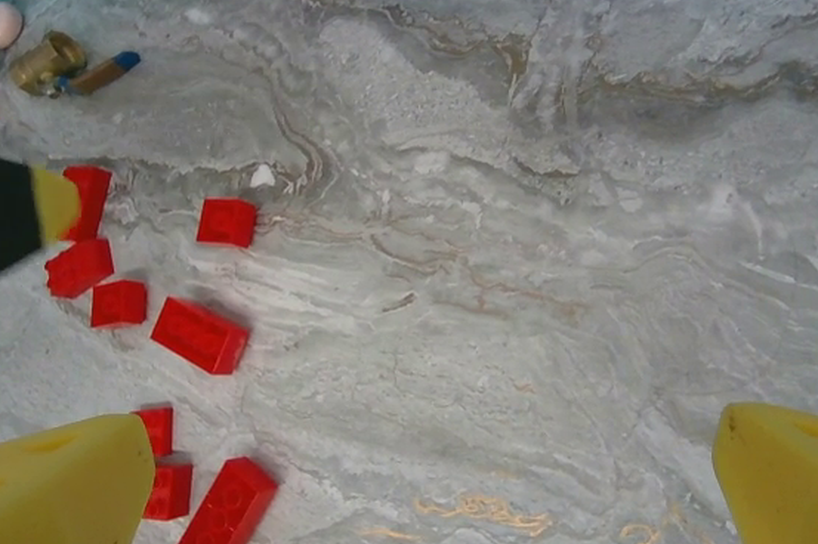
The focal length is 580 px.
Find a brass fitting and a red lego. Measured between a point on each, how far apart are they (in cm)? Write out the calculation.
Brass fitting: pixel (58, 55), depth ≈ 51.4 cm
Red lego: pixel (238, 498), depth ≈ 34.2 cm
Offset in the image plane ≈ 38.3 cm
Depth offset = 51.4 - 34.2 = 17.2 cm
Straight-line distance = √(offset in the image plane² + depth offset²) = √(38.3² + 17.2²) = 42.0 cm
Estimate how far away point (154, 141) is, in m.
0.479
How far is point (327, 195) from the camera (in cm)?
39.9
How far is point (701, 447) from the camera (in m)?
0.279
